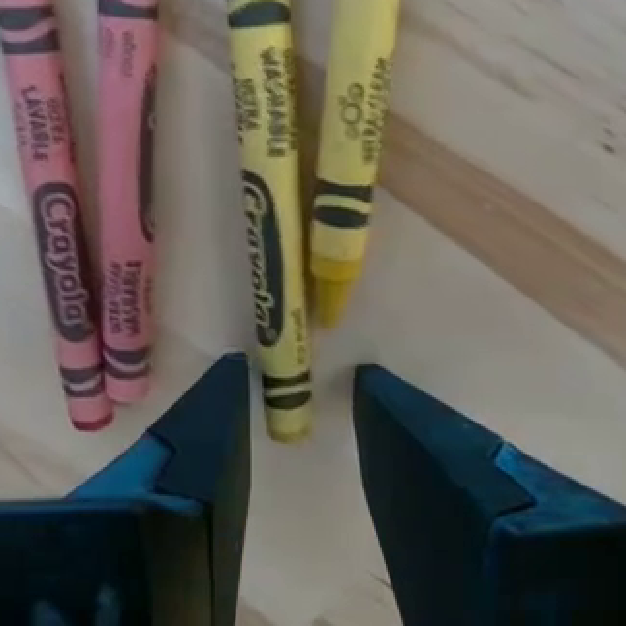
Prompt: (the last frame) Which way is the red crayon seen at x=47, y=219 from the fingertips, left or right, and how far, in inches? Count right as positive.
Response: -1.8

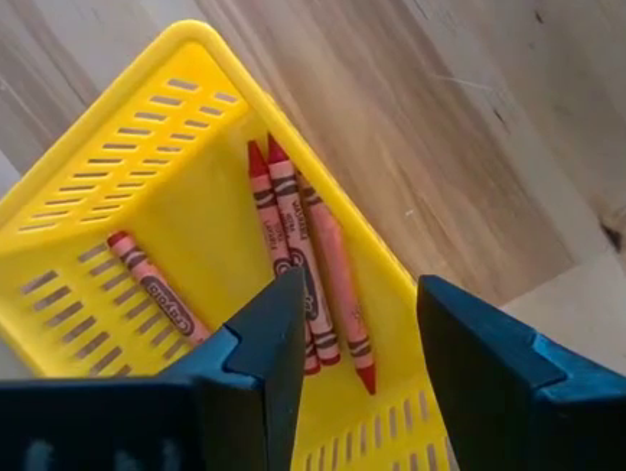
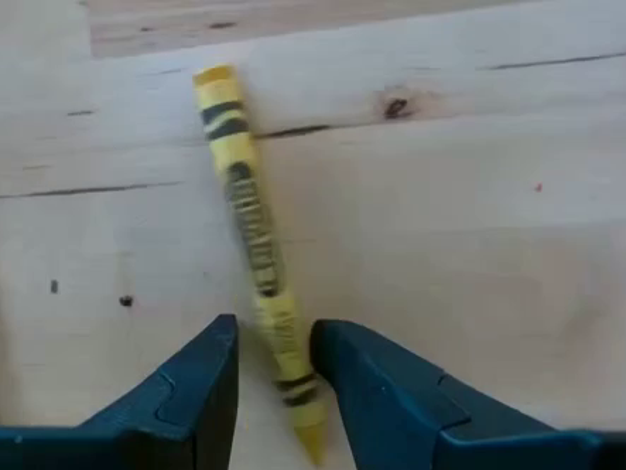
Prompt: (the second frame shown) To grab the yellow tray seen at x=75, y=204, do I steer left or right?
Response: left

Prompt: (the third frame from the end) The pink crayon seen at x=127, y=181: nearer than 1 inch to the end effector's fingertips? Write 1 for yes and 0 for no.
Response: 0

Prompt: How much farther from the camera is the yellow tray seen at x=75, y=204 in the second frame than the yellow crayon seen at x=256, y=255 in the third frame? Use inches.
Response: 2.5

